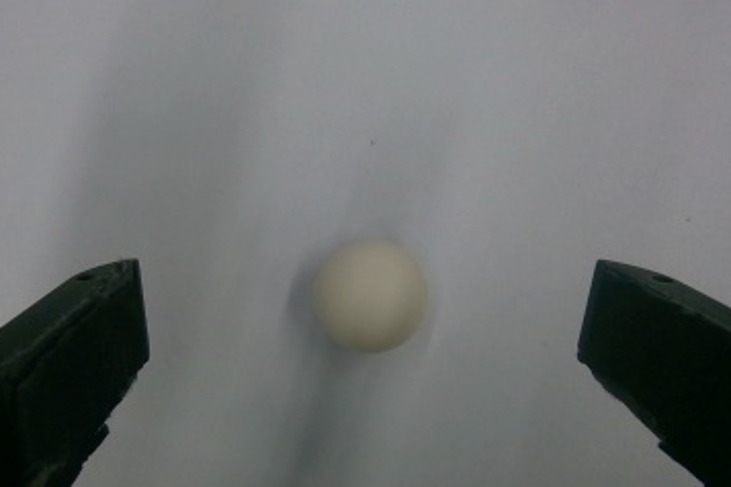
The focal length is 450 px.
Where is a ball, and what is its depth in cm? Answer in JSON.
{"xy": [369, 295], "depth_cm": 13.8}
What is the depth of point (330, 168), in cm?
17.8
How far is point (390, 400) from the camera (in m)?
0.174
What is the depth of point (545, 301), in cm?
17.0
